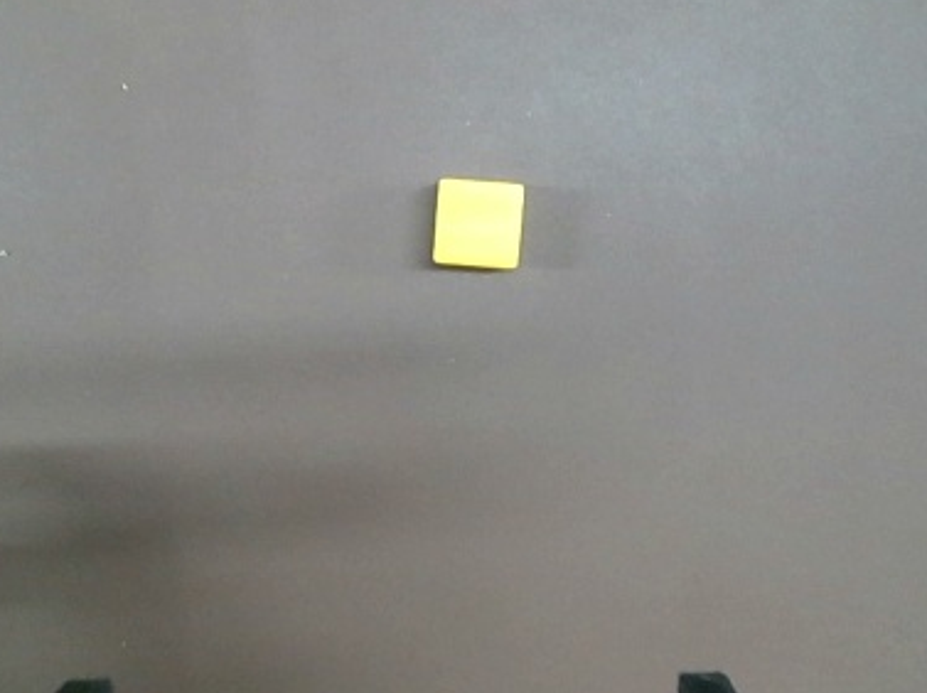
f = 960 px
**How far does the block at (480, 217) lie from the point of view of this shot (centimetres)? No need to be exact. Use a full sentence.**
The camera is separated from the block at (480, 217) by 56 cm.

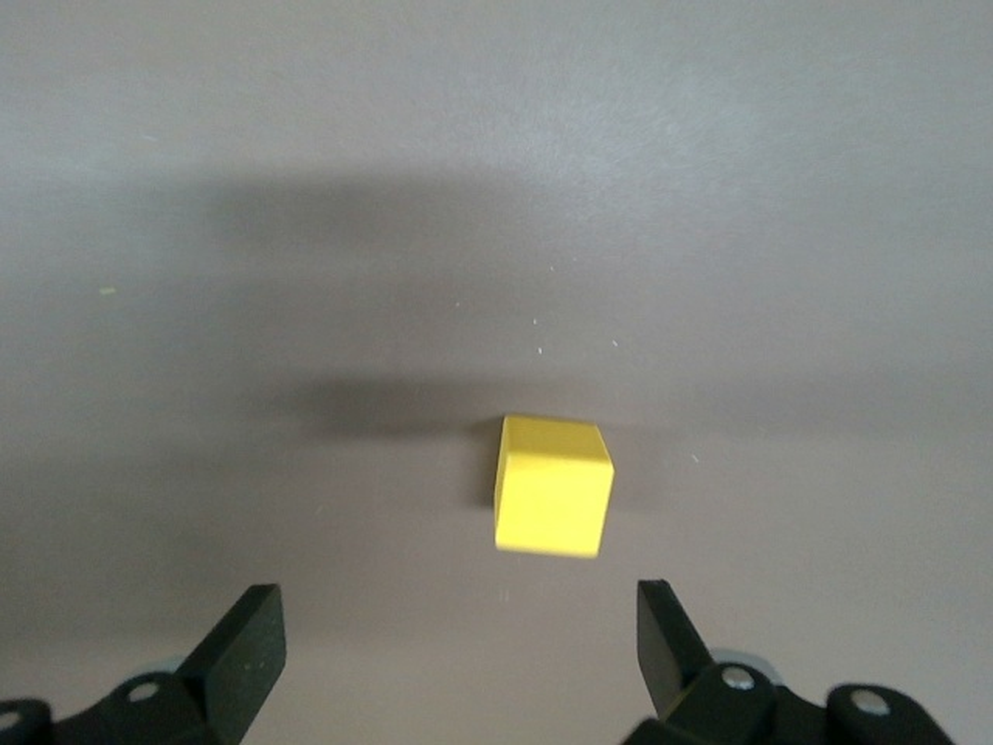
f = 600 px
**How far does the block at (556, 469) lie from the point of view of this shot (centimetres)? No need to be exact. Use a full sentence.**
The camera is separated from the block at (556, 469) by 27 cm.

